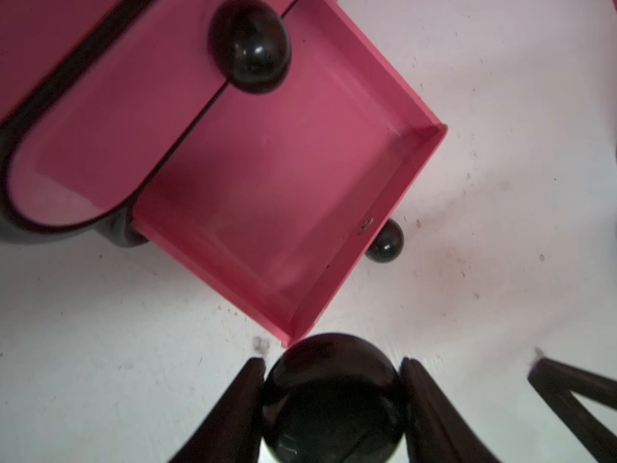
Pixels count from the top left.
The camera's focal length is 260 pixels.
Prompt: Camera-wise, the round black earphone case at pixel column 332, row 401 or the point at column 203, row 240, which is closer? Use a full sentence.
Response: Of the round black earphone case at pixel column 332, row 401 and the point at column 203, row 240, the shallower in depth is the round black earphone case at pixel column 332, row 401.

Prompt: I want to know how far the point at column 611, row 19 is from the camera. Report lengths in m. Use a full sentence.
Response: The point at column 611, row 19 sits 0.245 meters from the camera.

Prompt: Distance of the point at column 480, row 303 from the lens? Report lengths in m. Use a full sentence.
Response: The picture puts the point at column 480, row 303 at a depth of 0.205 meters.

